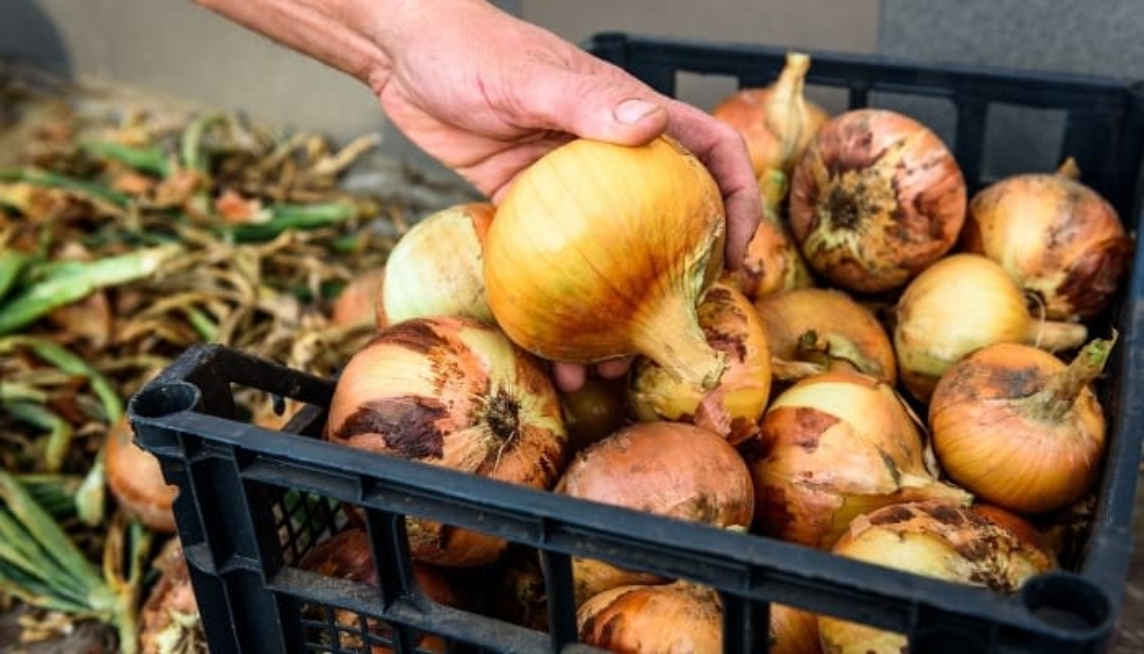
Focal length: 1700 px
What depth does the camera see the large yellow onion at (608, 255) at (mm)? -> Roughly 687 millimeters
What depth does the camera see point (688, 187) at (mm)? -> Roughly 701 millimeters
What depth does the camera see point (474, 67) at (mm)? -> Roughly 801 millimeters
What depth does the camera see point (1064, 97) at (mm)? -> Roughly 942 millimeters
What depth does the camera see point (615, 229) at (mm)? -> Roughly 683 millimeters
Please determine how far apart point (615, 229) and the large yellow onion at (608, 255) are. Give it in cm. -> Roughly 1.1 centimeters
